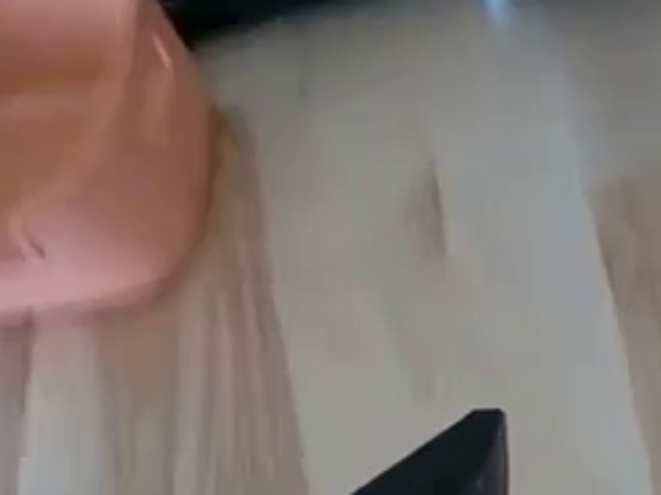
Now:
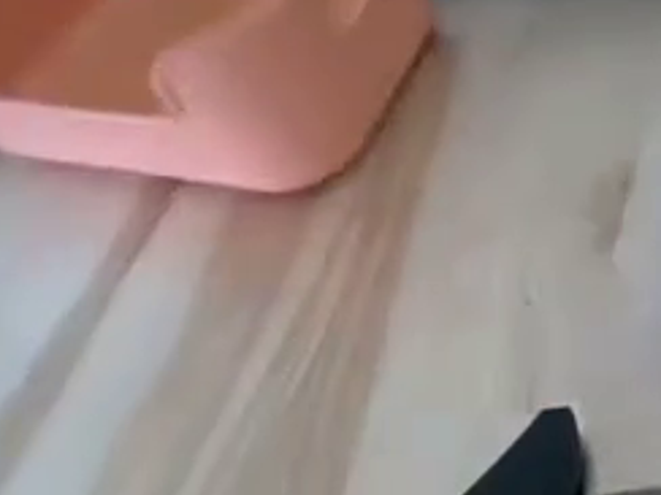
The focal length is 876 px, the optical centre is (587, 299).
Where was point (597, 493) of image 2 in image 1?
moved
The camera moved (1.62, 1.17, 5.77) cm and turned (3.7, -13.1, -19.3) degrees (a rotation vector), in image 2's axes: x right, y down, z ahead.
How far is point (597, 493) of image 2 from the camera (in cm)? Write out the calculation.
Match in image 1: it moved, so can't triangulate
Depth ≈ 8.4 cm
